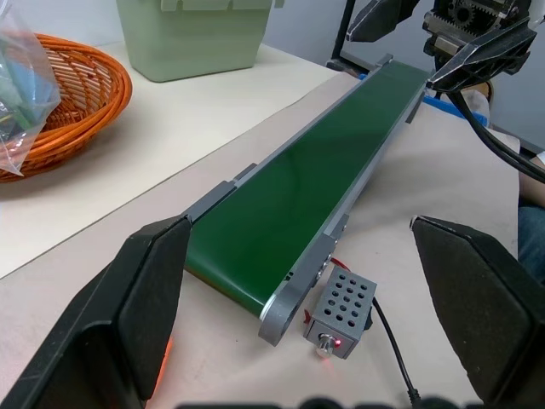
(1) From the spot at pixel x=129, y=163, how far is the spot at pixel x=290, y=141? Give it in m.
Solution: 0.186
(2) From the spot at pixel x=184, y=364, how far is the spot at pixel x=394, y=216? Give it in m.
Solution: 0.275
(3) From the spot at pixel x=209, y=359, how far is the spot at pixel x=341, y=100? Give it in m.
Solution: 0.349
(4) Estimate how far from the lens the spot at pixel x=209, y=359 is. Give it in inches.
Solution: 9.3
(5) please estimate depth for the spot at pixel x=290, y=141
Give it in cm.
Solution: 34.8
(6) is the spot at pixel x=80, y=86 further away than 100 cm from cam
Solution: no
